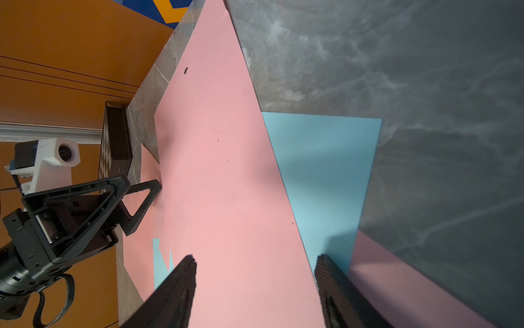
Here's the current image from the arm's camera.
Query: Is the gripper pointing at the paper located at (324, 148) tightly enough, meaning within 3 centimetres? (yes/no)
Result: No.
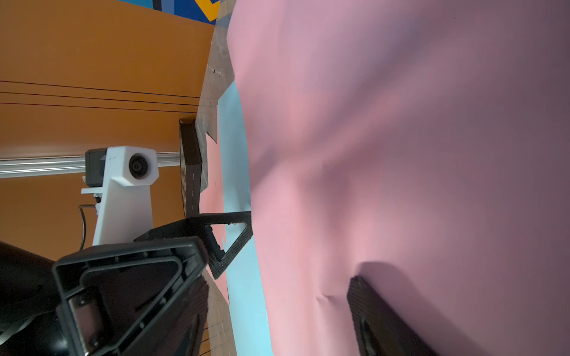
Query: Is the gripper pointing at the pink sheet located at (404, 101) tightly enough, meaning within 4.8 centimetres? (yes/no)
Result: No.
